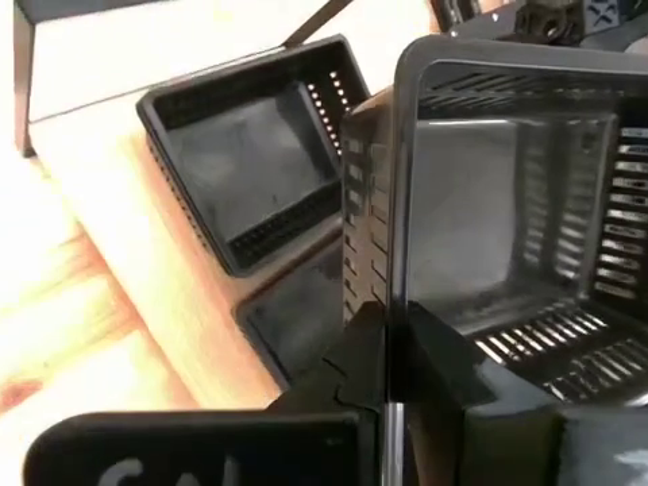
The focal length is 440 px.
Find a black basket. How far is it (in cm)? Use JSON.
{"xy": [242, 123], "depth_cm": 32.9}
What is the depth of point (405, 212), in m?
0.091
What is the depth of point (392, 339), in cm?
9.2
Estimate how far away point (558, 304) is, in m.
0.201
